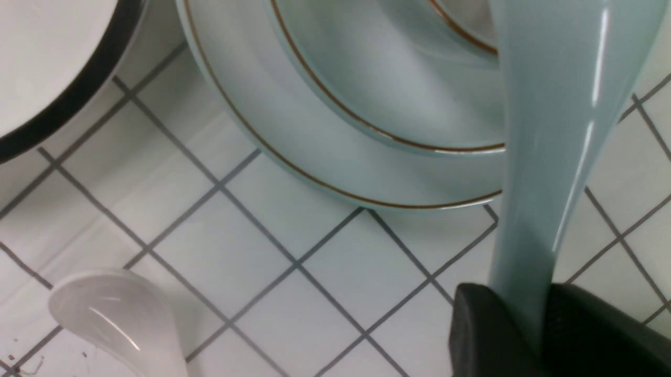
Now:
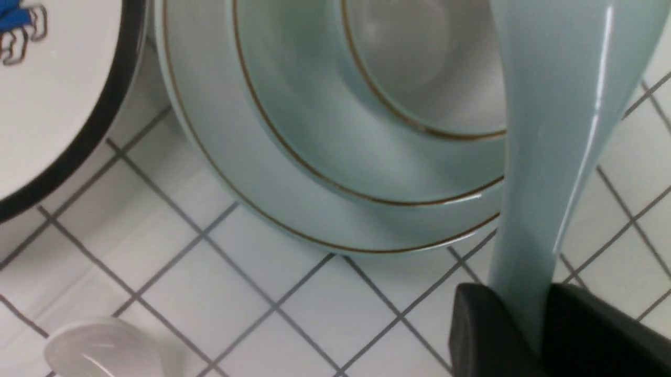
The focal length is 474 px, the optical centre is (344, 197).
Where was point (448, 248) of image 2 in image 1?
[485, 206]
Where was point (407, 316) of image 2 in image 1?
[437, 278]
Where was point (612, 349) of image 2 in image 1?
on the gripper
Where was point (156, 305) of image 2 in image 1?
[169, 258]
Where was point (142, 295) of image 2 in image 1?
[155, 248]
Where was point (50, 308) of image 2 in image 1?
[55, 259]
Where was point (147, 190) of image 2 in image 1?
[160, 136]
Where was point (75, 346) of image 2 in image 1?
[83, 300]
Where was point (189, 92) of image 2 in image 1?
[205, 20]
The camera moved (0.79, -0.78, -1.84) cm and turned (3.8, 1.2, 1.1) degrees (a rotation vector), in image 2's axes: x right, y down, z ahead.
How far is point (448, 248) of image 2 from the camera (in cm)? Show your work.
Match in image 1: (485, 206)
Lens distortion: small
With the camera's turn undone = (485, 206) rotated by (-3.8, -1.2, -1.1) degrees = (475, 235)
Shift in x = 475 - 448 = 27 px
Pixels from centre = 475 - 344 = 131 px
Depth = (focal length × move right - pixels from centre × move ahead) / shift = (474 × 0.79 - 131 × (-1.84)) / 27 = (374.46 - (-241.04)) / 27 = 615.5 / 27 = 22.8 cm
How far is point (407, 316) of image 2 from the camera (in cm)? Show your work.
Match in image 1: (437, 278)
Lens distortion: small
With the camera's turn undone = (437, 278) rotated by (-3.8, -1.2, -1.1) degrees = (430, 309)
Shift in x = 430 - 407 = 23 px
Pixels from centre = 430 - 344 = 86 px
Depth = (focal length × move right - pixels from centre × move ahead) / shift = (474 × 0.79 - 86 × (-1.84)) / 23 = (374.46 - (-158.24)) / 23 = 532.7 / 23 = 23.2 cm
